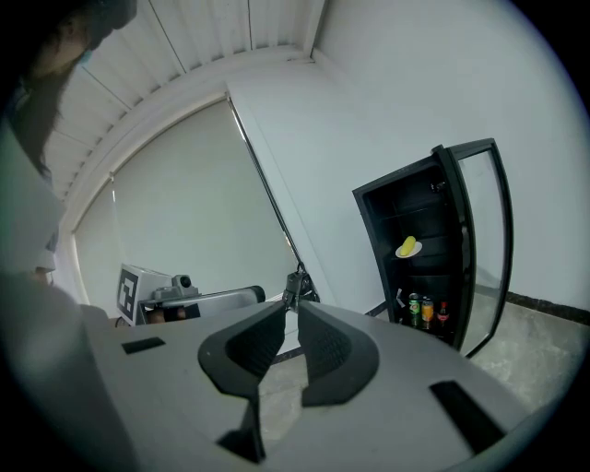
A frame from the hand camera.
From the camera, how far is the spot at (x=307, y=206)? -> Roughly 97.3 centimetres from the viewpoint.
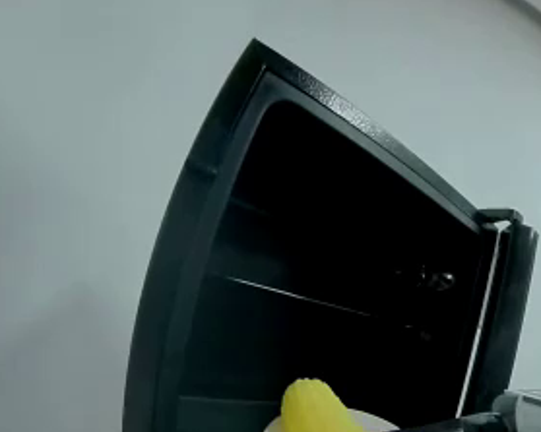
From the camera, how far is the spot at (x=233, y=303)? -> Roughly 52.2 centimetres from the viewpoint.
